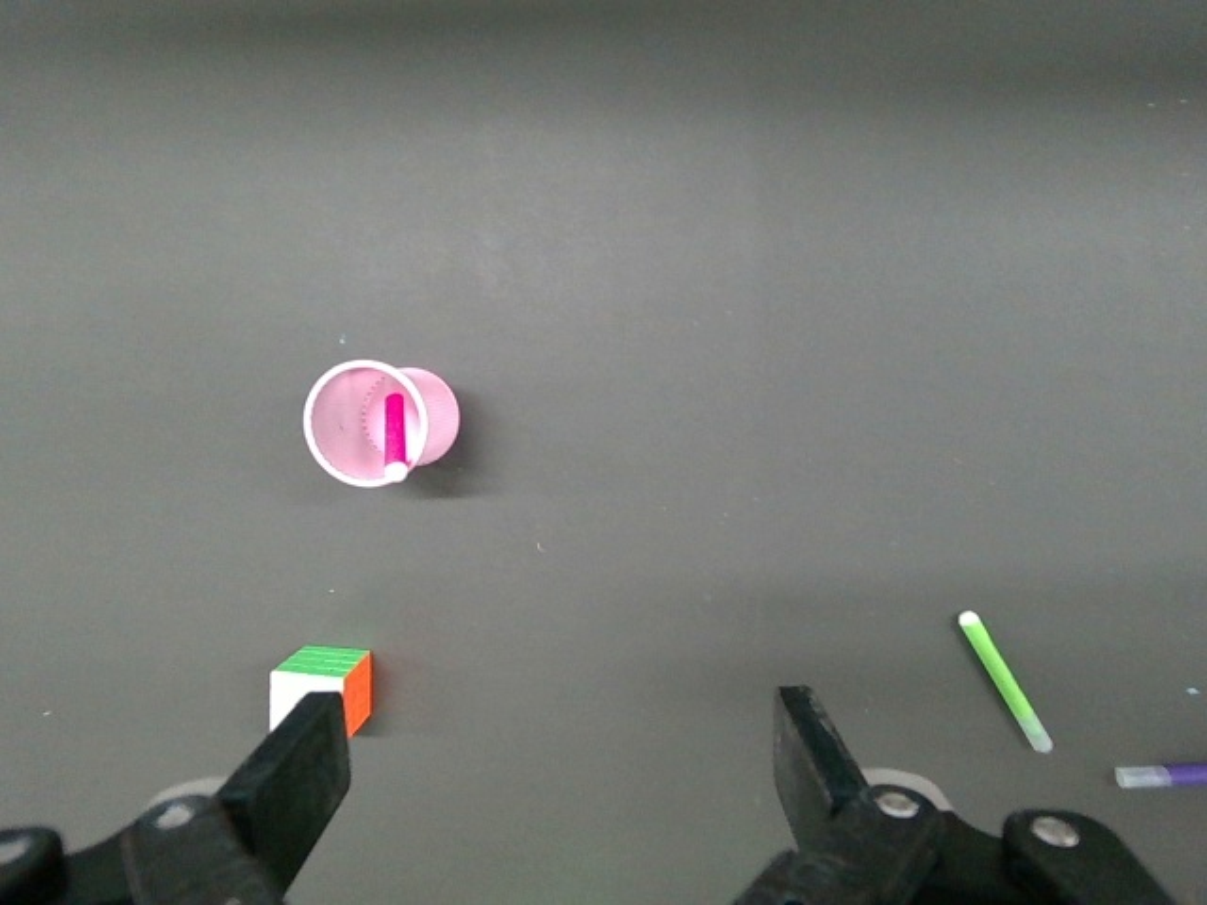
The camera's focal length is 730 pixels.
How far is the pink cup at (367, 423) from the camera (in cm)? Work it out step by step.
Real size ≈ 12.1 cm
Opposite edges: (304, 423), (459, 423)
Apparent size = 459 - 304 = 155 px
Depth = focal length * real size / apparent size = 730 * 12.1 / 155 = 57.0 cm
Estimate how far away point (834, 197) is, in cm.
56.8
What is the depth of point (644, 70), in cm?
56.8
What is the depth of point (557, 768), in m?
0.636
